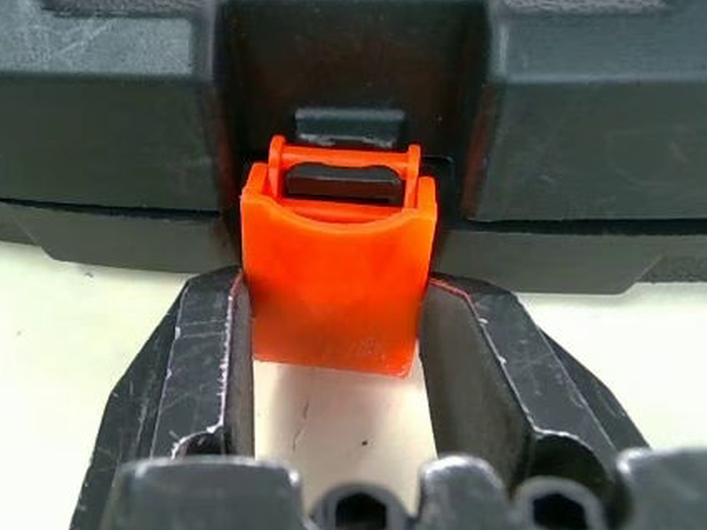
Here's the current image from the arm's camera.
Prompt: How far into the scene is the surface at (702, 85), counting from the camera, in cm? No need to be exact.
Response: roughly 8cm

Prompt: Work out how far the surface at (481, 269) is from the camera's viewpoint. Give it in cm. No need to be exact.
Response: roughly 11cm

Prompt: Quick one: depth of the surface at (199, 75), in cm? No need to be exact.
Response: roughly 8cm

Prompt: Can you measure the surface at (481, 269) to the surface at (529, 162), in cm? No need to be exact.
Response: roughly 3cm

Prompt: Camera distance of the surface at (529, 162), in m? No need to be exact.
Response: roughly 0.09m

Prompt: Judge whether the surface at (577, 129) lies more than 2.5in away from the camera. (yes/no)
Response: yes

